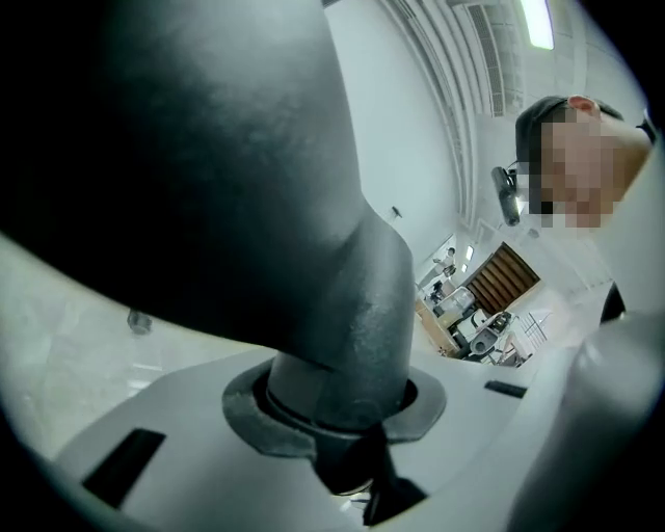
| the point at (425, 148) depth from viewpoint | 173.9 centimeters |
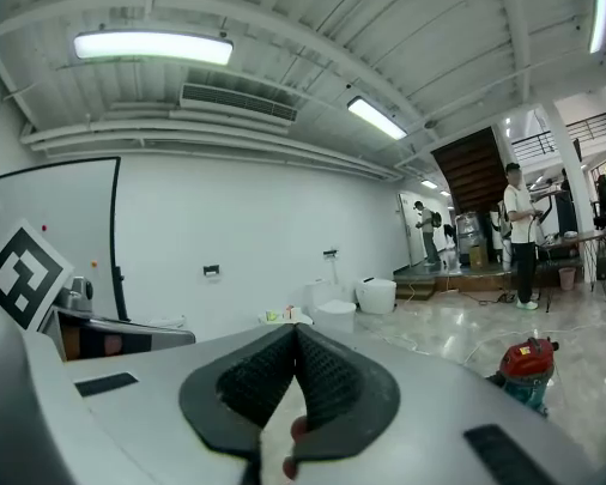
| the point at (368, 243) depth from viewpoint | 348.8 centimeters |
